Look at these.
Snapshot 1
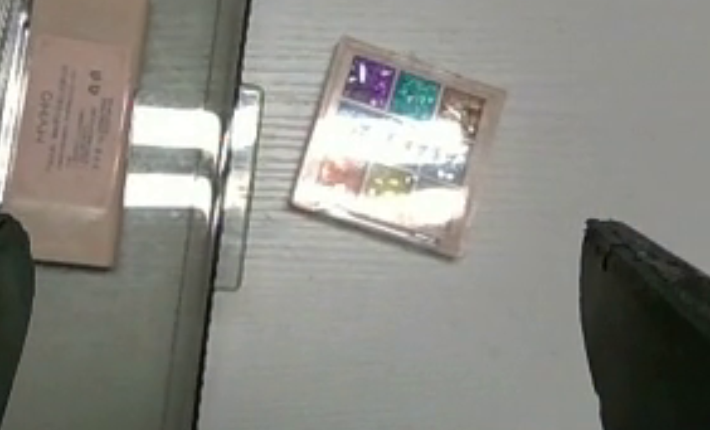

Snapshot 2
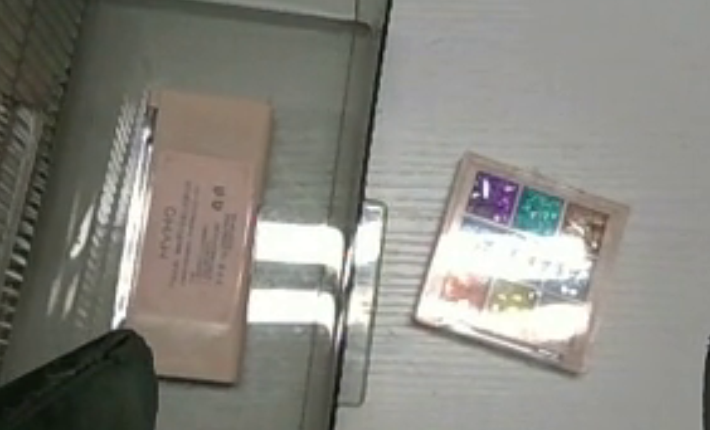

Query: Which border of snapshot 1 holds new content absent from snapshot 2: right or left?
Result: right
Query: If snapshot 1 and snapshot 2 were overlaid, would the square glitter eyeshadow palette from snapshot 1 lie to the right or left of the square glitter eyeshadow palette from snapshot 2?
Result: left
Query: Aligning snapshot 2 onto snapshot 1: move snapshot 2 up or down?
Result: up
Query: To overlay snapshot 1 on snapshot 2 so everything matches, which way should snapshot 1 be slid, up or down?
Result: down
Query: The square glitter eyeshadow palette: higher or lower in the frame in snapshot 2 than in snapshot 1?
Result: lower
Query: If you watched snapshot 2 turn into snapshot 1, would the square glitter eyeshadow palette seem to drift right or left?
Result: left
